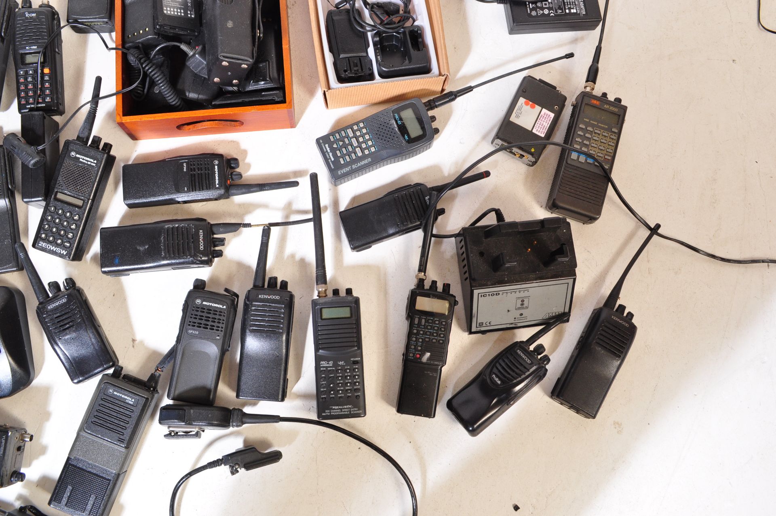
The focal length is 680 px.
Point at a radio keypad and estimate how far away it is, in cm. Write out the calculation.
Position in the image: (352, 143)
Opposite edges: (334, 148), (371, 136)
Size in pixels = √((371 - 334)² + (148 - 136)²) = 39 px
Actual size ≈ 4.8 cm
Depth = focal length · actual size / size in pixels = 680 · 4.8 / 39 = 83.7 cm
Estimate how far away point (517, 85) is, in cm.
91.2
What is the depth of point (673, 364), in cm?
86.6
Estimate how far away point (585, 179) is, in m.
0.87
